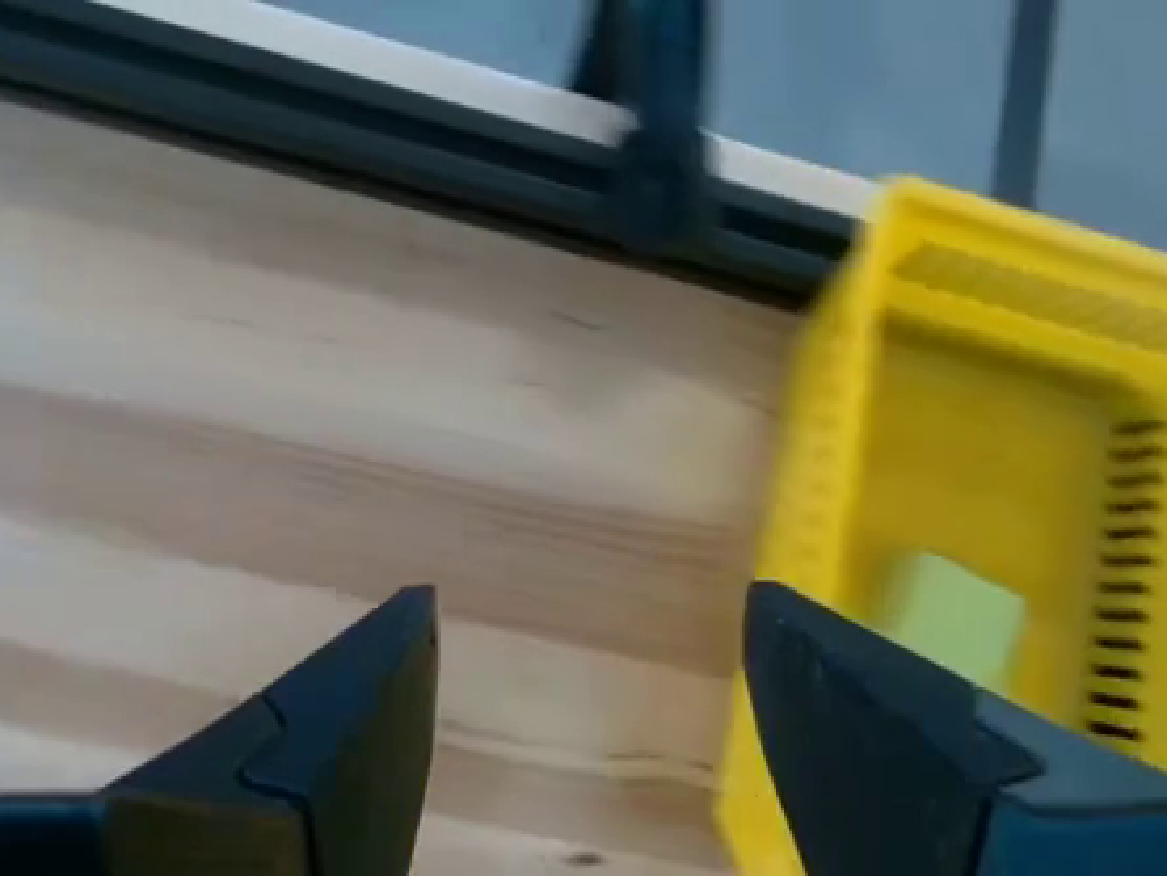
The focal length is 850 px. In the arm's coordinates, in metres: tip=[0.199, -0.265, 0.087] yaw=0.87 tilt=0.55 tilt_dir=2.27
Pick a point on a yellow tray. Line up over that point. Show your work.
Yellow tray: at (1060, 420)
Spot straight below the gripper: (521, 623)
Error right in the picture ≈ 0.146 m
Error up in the picture ≈ 0.053 m
Picture right, in the arm's axes = (cos(yaw), sin(yaw)) = (cos(0.87), sin(0.87)) = (0.645, 0.764)
Picture up, in the arm's axes = (-sin(yaw), cos(yaw)) = (-0.764, 0.645)
Move = error right × picture right + error up × picture up = 0.146 × (0.645, 0.764) + 0.053 × (-0.764, 0.645) = (0.054, 0.146) m
Target = tip + move = (0.199, -0.265) + (0.054, 0.146) = (0.253, -0.119) m
Length of the move = √(0.054² + 0.146²) = 0.156 m
Lined up to begin with (within 0.02 m)? 0.156 ≥ 0.02, so no
